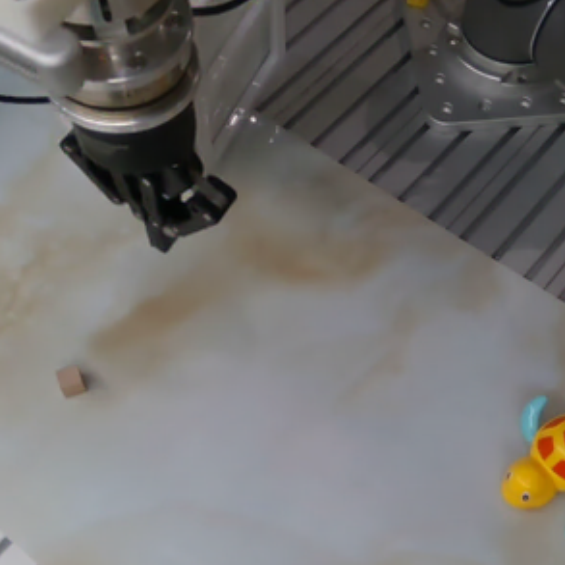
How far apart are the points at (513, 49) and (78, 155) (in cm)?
55.5
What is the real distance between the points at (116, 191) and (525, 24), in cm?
51.0
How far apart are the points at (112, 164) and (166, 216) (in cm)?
8.7
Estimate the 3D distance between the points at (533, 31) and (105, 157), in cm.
55.5
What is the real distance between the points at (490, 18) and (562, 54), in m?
0.098
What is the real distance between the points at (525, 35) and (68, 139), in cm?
53.3
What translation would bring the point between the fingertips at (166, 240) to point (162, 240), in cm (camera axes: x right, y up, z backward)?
0.1, -0.2, 2.2
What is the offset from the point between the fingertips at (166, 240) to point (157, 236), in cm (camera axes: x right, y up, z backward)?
-0.3, 0.1, 2.4
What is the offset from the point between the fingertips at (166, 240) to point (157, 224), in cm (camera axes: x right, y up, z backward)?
0.1, 0.7, 4.3
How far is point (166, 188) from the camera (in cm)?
57.6
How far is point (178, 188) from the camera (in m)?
0.568
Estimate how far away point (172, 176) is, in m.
0.560
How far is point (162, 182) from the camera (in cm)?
57.2
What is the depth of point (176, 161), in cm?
54.3
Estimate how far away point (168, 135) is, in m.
0.521
